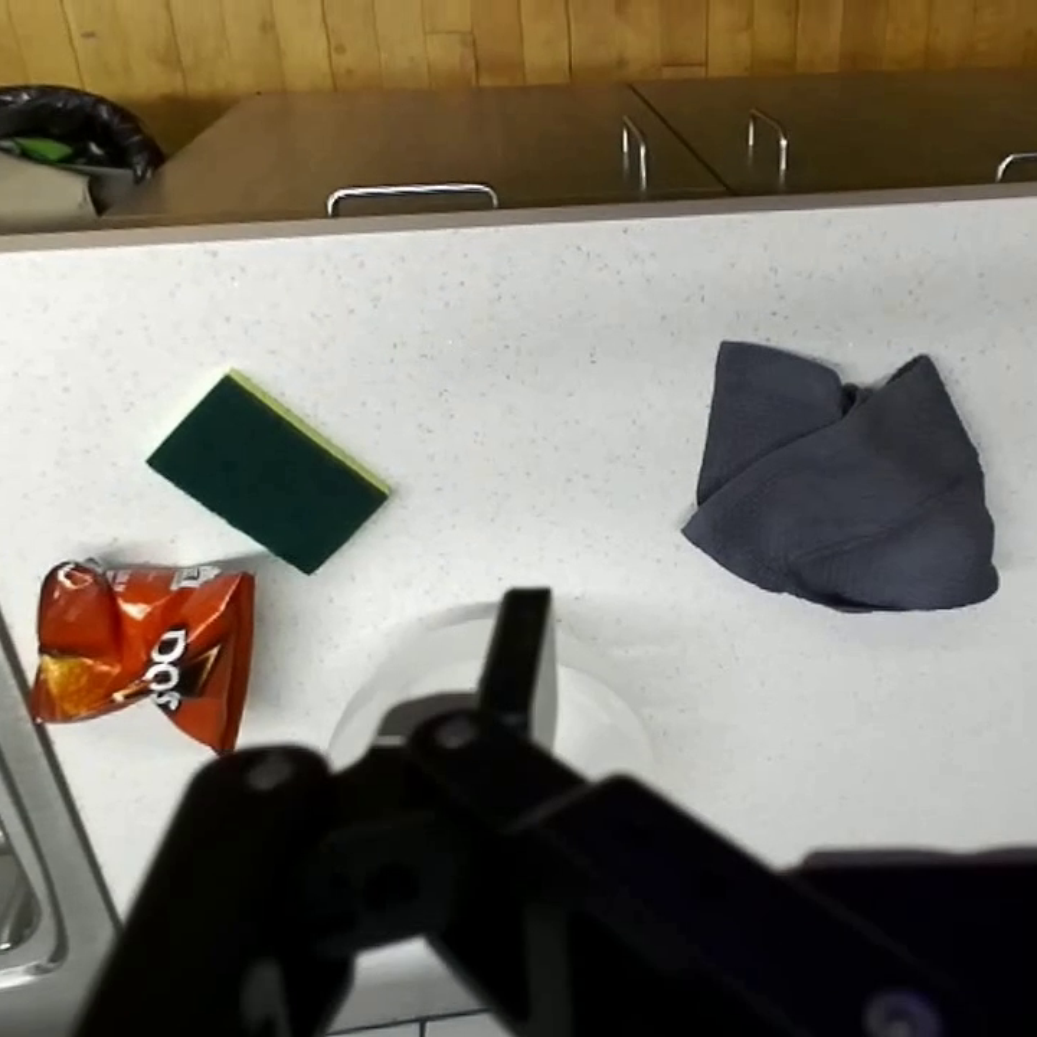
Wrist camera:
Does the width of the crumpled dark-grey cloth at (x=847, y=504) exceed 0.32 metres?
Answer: no
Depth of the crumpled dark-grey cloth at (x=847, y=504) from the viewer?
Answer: about 0.620 metres
